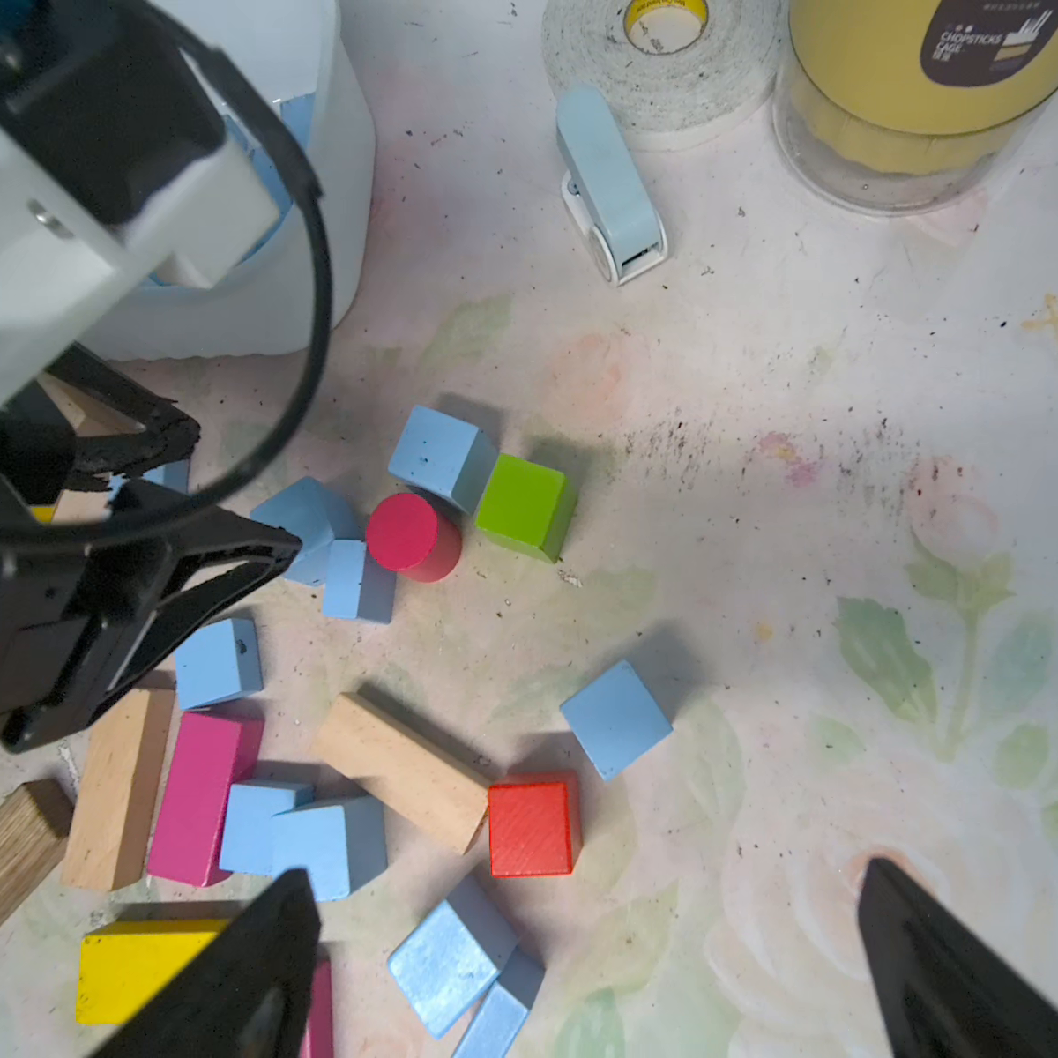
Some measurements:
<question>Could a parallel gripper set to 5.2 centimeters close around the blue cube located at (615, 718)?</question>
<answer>Yes</answer>
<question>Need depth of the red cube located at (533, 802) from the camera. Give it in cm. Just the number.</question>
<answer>21.3</answer>
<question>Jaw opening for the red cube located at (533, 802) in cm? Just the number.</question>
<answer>3.2</answer>
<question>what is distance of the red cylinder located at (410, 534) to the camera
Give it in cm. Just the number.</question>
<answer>23.7</answer>
